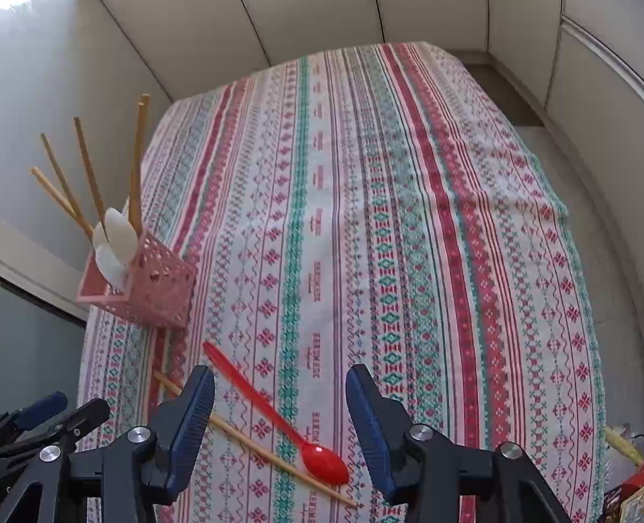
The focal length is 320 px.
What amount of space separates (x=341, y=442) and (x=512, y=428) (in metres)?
0.156

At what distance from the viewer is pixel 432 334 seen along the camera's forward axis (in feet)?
0.875

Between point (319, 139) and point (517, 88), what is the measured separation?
36.80 inches

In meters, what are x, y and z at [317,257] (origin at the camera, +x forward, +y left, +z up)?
(0.324, 0.005, 0.004)

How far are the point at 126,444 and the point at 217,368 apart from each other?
24.1 cm

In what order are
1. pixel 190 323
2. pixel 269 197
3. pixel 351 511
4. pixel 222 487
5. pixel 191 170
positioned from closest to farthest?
pixel 351 511, pixel 222 487, pixel 190 323, pixel 269 197, pixel 191 170

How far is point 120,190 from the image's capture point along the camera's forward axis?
724 millimetres

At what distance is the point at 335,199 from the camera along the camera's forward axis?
0.364 m

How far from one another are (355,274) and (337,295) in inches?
1.09

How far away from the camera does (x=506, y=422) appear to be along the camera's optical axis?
216mm

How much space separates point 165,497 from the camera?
0.054 metres

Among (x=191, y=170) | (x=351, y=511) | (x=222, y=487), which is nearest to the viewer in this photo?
(x=351, y=511)

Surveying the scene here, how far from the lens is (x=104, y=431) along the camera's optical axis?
10.55 inches

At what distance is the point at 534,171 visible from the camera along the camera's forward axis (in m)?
0.328

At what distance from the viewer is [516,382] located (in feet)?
0.754

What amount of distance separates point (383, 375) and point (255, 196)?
264 mm

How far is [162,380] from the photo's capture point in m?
0.285

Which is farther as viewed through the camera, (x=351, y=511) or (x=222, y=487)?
(x=222, y=487)

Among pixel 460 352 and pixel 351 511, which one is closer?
pixel 351 511

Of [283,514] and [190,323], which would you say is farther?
[190,323]

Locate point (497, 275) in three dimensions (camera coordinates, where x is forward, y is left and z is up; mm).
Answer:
(278, -174, -10)

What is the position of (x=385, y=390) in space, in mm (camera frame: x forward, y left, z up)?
(253, -56, -108)

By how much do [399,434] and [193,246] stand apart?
1.130ft
